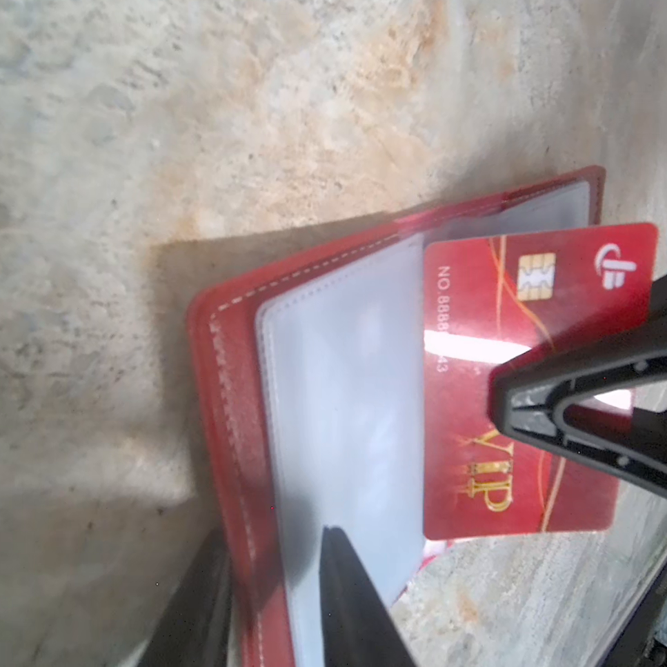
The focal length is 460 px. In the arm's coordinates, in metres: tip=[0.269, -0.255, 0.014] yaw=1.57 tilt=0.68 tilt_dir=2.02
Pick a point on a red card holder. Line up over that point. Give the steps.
Red card holder: pixel (223, 310)
Going straight down, the gripper lands at: (268, 546)
Gap right in the picture ≈ -0.010 m
Gap up in the picture ≈ 0.048 m
Picture right, in the arm's axes = (cos(yaw), sin(yaw)) = (cos(1.57), sin(1.57)) = (0.001, 1.000)
Picture up, in the arm's axes = (-sin(yaw), cos(yaw)) = (-1.000, 0.001)
Move = gap right × picture right + gap up × picture up = -0.010 × (0.001, 1.000) + 0.048 × (-1.000, 0.001) = (-0.048, -0.010) m
Goal = tip + move = (0.269, -0.255) + (-0.048, -0.010) = (0.221, -0.265) m
Length of the move = √((-0.048)² + (-0.010)²) = 0.049 m
Lined up already (within 0.02 m)? 0.049 ≥ 0.02, so no
